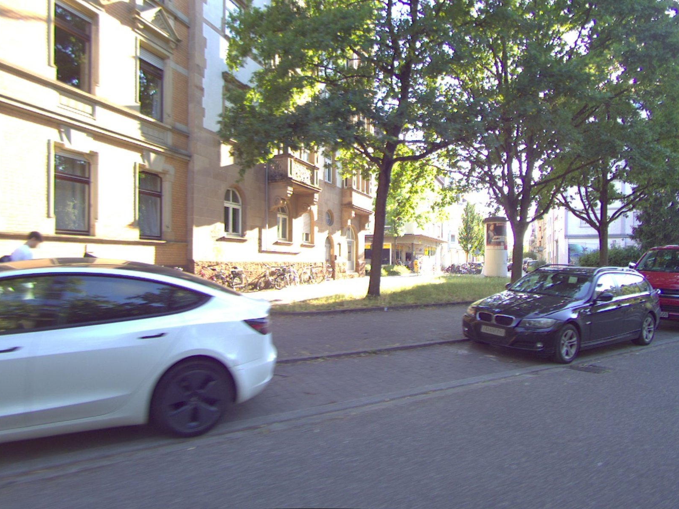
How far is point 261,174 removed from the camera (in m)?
18.2

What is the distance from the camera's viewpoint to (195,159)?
14.2 meters

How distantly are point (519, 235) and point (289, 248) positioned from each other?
33.9 feet

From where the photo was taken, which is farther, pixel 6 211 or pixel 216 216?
pixel 216 216

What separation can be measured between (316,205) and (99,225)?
1392cm

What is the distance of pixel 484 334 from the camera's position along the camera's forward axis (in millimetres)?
7113

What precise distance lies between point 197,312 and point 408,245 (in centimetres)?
4947

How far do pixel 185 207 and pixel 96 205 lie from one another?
3.34 metres

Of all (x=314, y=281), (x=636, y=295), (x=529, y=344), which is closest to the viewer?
(x=529, y=344)

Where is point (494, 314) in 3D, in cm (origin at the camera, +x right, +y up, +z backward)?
(253, -95, -702)

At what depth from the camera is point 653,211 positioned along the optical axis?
32.3m

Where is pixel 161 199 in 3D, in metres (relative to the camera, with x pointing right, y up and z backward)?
(-5.80, 1.72, -13.33)

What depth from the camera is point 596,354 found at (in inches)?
281

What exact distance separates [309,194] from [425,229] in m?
35.5

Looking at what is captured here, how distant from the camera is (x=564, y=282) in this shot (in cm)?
936

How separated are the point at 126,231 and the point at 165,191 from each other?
203 centimetres

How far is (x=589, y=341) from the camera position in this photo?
7188mm

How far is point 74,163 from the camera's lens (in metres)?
11.1

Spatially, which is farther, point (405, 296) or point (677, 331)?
point (405, 296)

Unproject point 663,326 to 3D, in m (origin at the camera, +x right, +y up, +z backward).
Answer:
(7.26, -1.56, -9.78)

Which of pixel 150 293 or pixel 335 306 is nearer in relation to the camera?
pixel 150 293

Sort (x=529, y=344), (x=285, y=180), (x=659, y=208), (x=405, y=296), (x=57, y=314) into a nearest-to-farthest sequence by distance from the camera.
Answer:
(x=57, y=314) → (x=529, y=344) → (x=405, y=296) → (x=285, y=180) → (x=659, y=208)

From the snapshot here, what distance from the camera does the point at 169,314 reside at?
350 cm
